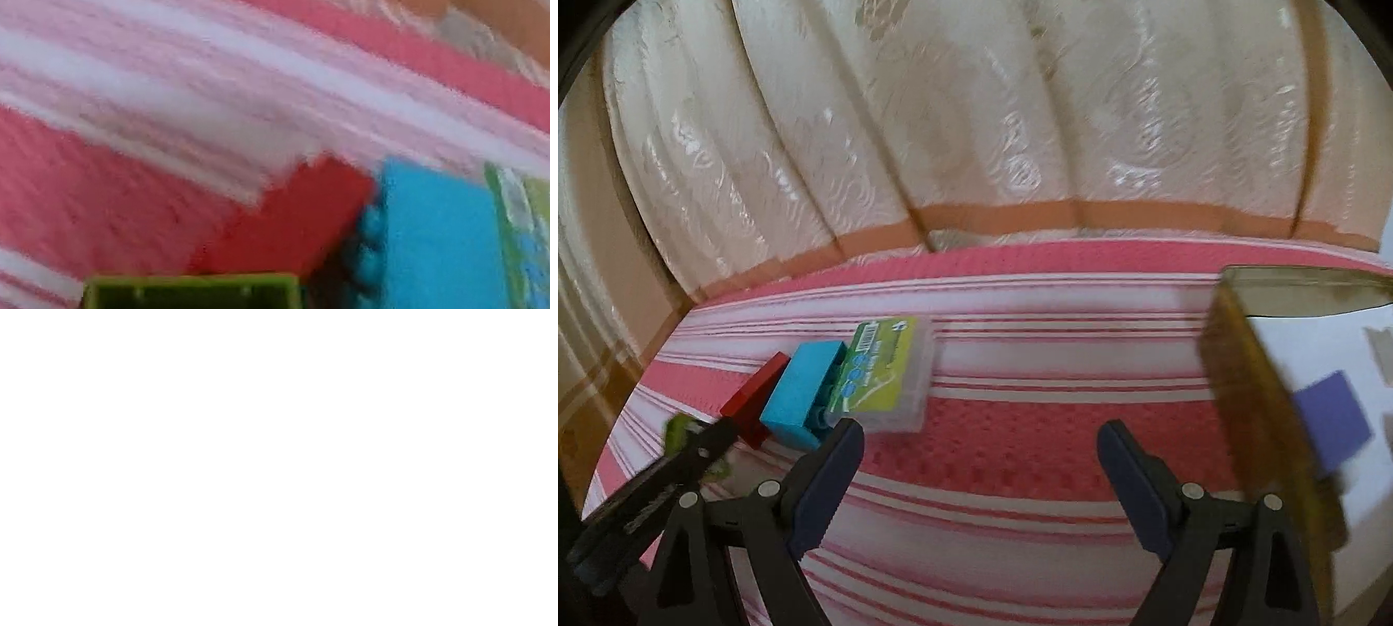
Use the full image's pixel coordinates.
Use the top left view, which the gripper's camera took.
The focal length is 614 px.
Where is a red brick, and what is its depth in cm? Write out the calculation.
Position in the image: (280, 220)
Edges: (256, 201), (320, 265)
Apparent size = √((320 − 256)² + (265 − 201)²) = 91 px
Real size ≈ 2.2 cm
Depth = focal length × real size / apparent size = 614 × 2.2 / 91 = 14.8 cm
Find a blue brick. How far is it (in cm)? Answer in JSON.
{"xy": [433, 285], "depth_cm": 14.4}
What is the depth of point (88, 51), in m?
0.237
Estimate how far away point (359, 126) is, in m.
0.239
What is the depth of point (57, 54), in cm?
23.1
